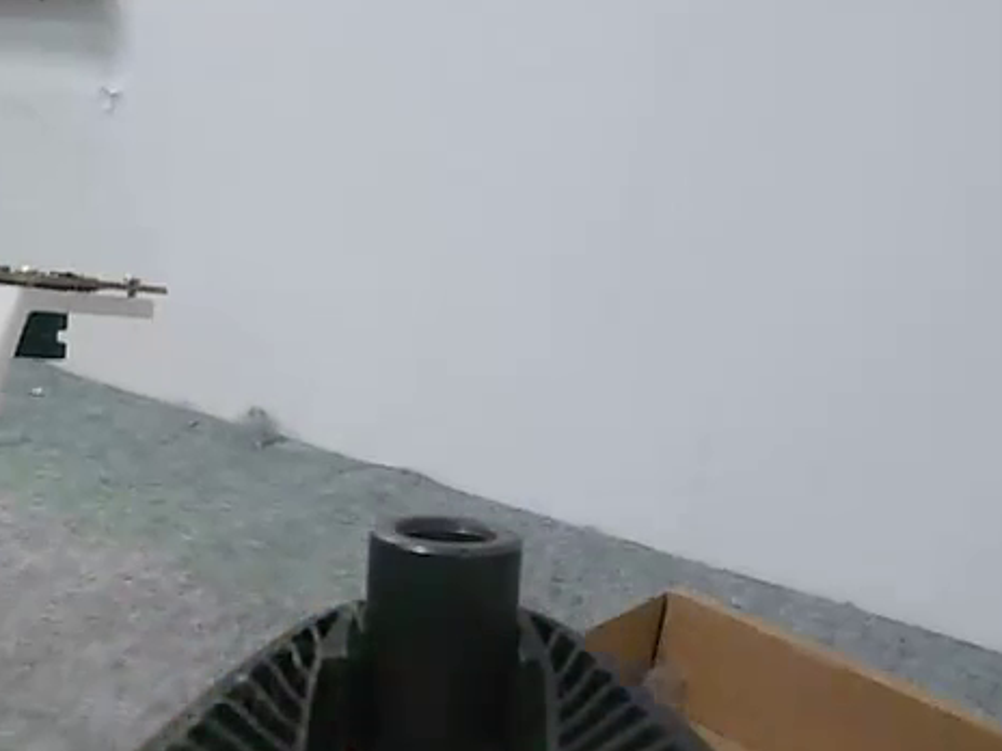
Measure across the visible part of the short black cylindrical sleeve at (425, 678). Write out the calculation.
Actual span ≈ 1.9 cm
Edges: (359, 678), (517, 678)
Span in the image = 517 - 359 = 158 px
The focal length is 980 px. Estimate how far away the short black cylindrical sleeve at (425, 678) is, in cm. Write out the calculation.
Distance from the camera = focal length × actual span / span in the image = 980 × 1.9 / 158 = 11.8 cm
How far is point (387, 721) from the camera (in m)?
0.11
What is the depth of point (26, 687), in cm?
32.5
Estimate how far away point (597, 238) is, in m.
0.48
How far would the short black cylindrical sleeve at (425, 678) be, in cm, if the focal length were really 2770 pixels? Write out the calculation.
Distance from the camera = focal length × actual span / span in the image = 2770 × 1.9 / 158 = 33.3 cm
